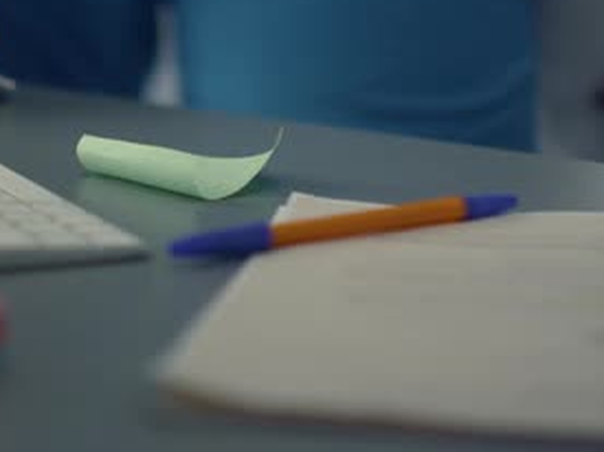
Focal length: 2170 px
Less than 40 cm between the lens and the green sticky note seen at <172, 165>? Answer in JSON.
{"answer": false}
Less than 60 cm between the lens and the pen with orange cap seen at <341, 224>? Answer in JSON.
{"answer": false}
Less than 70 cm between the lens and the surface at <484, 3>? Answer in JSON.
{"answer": false}
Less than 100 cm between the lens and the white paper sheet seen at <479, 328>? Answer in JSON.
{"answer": true}
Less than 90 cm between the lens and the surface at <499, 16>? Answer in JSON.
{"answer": false}
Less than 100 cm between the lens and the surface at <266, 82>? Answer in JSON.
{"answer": false}
